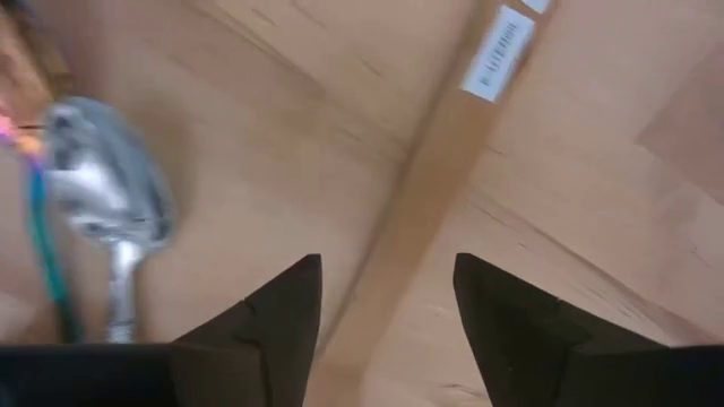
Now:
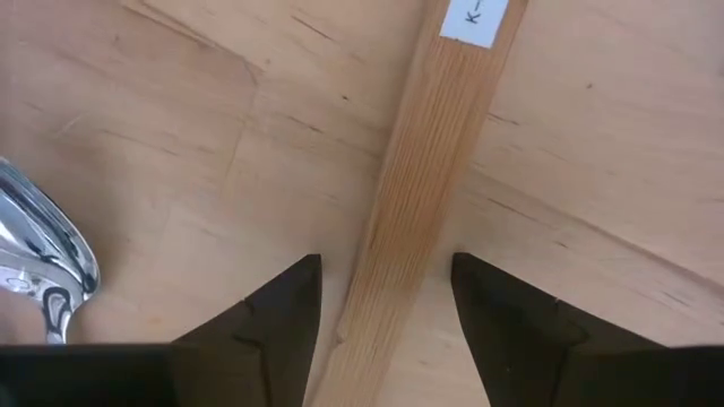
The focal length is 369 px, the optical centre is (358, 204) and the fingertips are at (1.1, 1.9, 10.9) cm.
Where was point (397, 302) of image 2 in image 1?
[400, 278]
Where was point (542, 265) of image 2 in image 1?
[509, 259]
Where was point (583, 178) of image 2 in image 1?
[542, 198]
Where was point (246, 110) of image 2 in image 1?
[308, 118]
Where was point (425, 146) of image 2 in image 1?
[440, 164]
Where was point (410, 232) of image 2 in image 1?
[419, 224]
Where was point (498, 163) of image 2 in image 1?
[486, 180]
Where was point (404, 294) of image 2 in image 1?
[407, 273]
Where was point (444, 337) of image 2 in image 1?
[434, 307]
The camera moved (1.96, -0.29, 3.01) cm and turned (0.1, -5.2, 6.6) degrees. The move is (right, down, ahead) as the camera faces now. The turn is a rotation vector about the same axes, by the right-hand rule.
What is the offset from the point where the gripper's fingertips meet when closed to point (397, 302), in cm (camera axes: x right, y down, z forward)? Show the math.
Same point in image 1: (400, 278)
Lens distortion: small
With the camera's turn undone = (400, 278) rotated by (-0.1, 5.2, -6.6) degrees = (443, 272)
Disparity in x = 443 - 397 = 46 px
Pixels from centre = 443 - 358 = 85 px
Depth = (focal length * move right - pixels from centre * move ahead) / disparity = (369 * 1.96 - 85 * 3.01) / 46 = (723.24 - 255.85) / 46 = 467.39 / 46 = 10.2 cm
Right of the camera = (x - centre x) * depth / focal length = (397 - 358) * 10.2 / 369 = 1.1 cm
Down from the camera = (y - centre y) * depth / focal length = (302 - 204) * 10.2 / 369 = 2.7 cm
From the fingertips = (right, down, depth) - fingertips = (1.1, 2.7, 10.2) - (1.1, 1.9, 10.9) = (0.0, 0.8, -0.7) cm
If I closed now, would that point be between the fingertips? yes
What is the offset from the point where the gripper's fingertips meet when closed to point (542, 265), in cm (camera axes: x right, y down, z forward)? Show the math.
Same point in image 1: (509, 259)
Lens distortion: small
With the camera's turn undone = (509, 259) rotated by (-0.1, 5.2, -6.6) degrees = (555, 242)
Disparity in y = 242 - 265 = -23 px
Pixels from centre = 242 - 204 = 38 px
Depth = (focal length * move down - pixels from centre * move ahead) / disparity = (369 * (-0.29) - 38 * 3.01) / (-23) = (-107.01 - 114.38) / (-23) = -221.39 / (-23) = 9.6 cm
Right of the camera = (x - centre x) * depth / focal length = (542 - 358) * 9.6 / 369 = 4.8 cm
Down from the camera = (y - centre y) * depth / focal length = (265 - 204) * 9.6 / 369 = 1.6 cm
From the fingertips = (right, down, depth) - fingertips = (4.8, 1.6, 9.6) - (1.1, 1.9, 10.9) = (3.7, -0.3, -1.3) cm
If I closed now, would that point be between the fingertips? maybe
